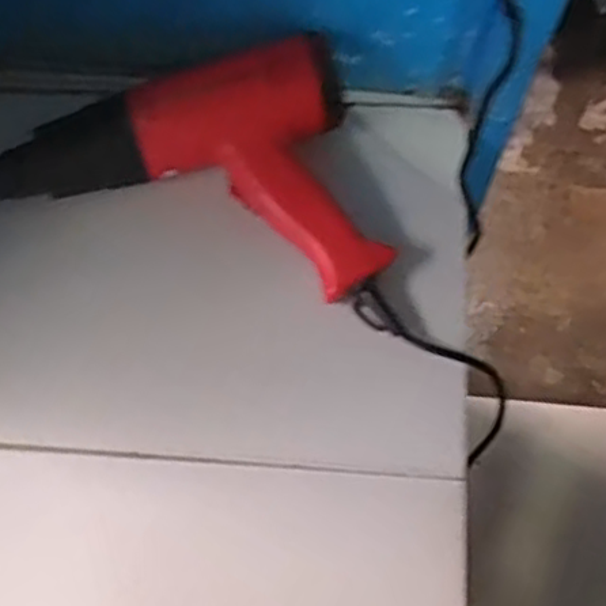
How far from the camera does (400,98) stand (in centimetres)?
69.8

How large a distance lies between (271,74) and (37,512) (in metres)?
0.337

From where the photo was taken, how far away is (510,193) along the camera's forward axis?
178.9 centimetres

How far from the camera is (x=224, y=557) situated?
563 millimetres

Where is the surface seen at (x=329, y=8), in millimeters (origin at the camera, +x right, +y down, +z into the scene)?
(19, -210, 630)

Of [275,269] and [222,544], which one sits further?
[275,269]

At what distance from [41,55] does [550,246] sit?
1248 millimetres

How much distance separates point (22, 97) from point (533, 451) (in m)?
1.051

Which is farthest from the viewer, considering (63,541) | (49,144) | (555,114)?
(555,114)

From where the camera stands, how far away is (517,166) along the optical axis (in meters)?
1.793

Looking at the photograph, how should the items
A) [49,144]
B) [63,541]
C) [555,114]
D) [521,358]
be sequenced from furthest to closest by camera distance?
[555,114]
[521,358]
[49,144]
[63,541]

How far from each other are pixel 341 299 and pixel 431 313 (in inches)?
2.61

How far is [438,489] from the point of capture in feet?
1.876

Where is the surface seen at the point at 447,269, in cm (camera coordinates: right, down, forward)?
(10.7, -2.4, 64.5)

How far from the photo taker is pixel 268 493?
1.883 feet

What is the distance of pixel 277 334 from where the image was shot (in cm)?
62.8

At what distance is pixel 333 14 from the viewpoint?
0.634 m

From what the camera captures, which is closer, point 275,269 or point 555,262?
point 275,269

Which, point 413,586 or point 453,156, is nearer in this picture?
point 413,586

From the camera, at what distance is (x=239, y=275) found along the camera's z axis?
63.2 centimetres

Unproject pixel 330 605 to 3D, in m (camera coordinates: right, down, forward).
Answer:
(0.018, 0.198, 0.557)

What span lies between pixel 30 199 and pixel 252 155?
16.6cm

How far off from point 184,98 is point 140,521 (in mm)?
291
